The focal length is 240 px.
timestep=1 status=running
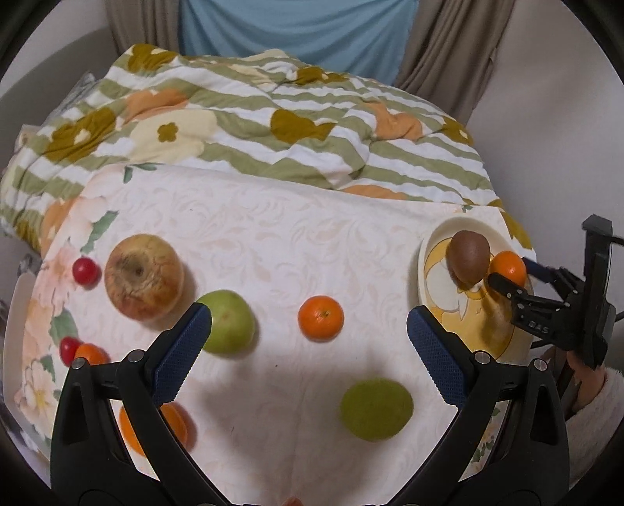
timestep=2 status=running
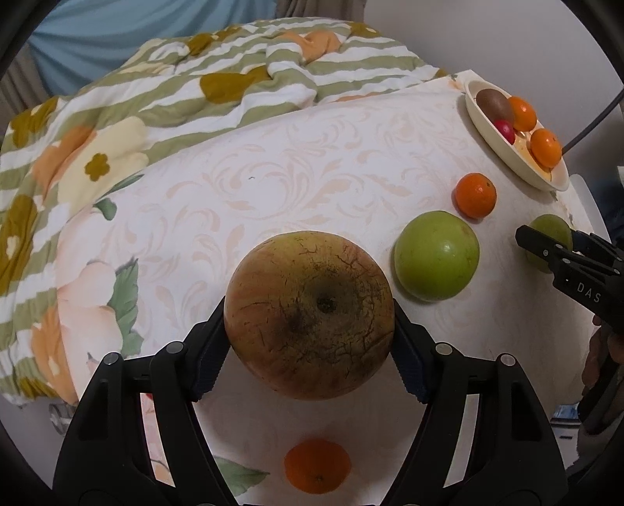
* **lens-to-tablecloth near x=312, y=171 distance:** 174 millimetres
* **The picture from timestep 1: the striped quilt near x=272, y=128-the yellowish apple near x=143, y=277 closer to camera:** the yellowish apple
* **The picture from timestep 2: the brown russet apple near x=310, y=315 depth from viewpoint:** 73 millimetres
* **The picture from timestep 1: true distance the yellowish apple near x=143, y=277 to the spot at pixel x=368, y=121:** 683 millimetres
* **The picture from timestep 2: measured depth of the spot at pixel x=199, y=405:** 107 millimetres
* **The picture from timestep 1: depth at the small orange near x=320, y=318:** 176 millimetres
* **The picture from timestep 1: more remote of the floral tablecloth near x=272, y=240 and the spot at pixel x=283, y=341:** the floral tablecloth near x=272, y=240
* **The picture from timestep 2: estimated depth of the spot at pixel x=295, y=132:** 190 millimetres
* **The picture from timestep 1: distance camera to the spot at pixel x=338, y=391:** 171 millimetres
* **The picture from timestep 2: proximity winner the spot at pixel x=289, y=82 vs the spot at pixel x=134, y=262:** the spot at pixel x=134, y=262
